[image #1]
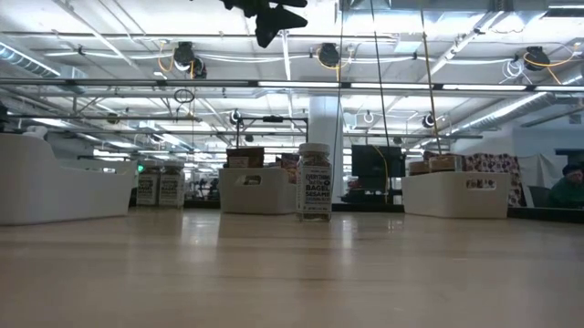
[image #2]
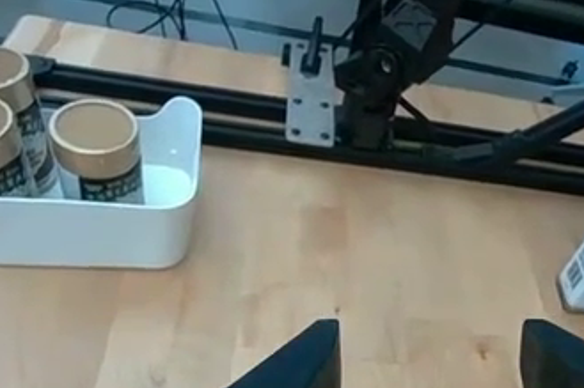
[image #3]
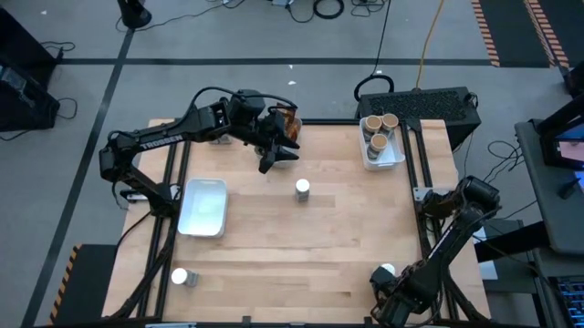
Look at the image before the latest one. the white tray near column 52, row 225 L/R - left
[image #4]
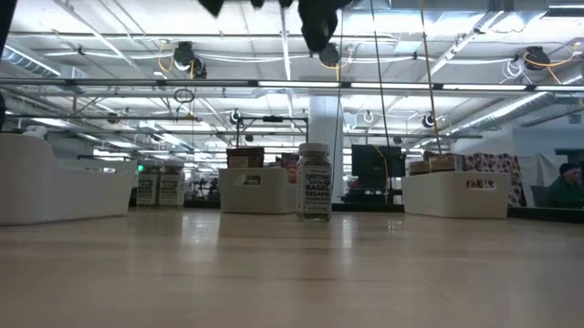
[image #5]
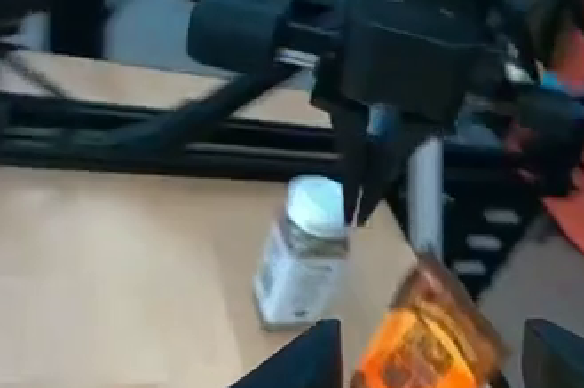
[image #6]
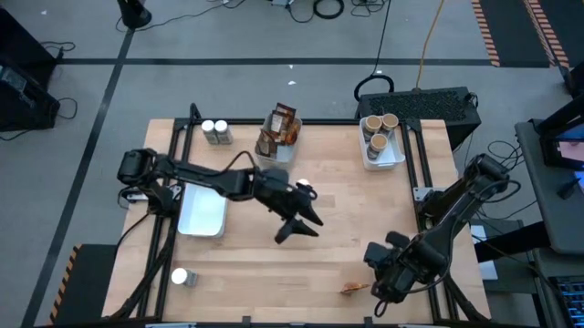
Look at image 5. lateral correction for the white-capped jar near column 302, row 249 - 5.7 centimeters left
